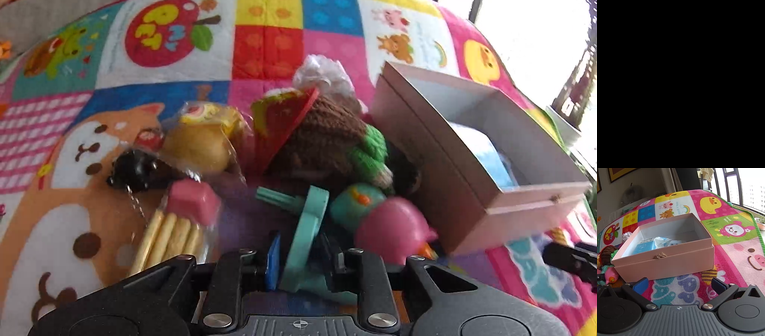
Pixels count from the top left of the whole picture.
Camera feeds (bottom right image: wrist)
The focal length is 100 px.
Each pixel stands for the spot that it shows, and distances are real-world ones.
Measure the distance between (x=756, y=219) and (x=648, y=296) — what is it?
2075mm

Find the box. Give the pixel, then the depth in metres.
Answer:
[665,263], 0.163 metres

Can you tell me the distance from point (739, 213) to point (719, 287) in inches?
16.73

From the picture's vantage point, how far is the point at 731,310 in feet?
0.152

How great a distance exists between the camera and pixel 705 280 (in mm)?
163

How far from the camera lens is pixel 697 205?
0.439 m

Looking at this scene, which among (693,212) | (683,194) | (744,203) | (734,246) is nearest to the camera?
(734,246)

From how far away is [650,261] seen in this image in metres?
0.157

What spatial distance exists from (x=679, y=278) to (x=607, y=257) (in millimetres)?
222

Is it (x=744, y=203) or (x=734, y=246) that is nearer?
(x=734, y=246)

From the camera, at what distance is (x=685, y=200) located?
0.452 m

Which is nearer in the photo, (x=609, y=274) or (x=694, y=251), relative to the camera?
(x=694, y=251)

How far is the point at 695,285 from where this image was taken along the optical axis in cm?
15.9

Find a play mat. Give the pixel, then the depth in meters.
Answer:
[736, 258], 0.190 meters

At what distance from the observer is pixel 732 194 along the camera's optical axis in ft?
7.411

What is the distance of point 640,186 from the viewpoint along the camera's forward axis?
1.028 metres

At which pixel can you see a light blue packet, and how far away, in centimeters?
(647,247), 21.5 centimeters

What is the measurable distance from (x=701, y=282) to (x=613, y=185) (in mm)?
1711

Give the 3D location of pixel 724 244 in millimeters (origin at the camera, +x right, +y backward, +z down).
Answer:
(116, -241, -20)

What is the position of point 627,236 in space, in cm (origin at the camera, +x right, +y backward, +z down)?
(-18.8, -29.9, -5.4)
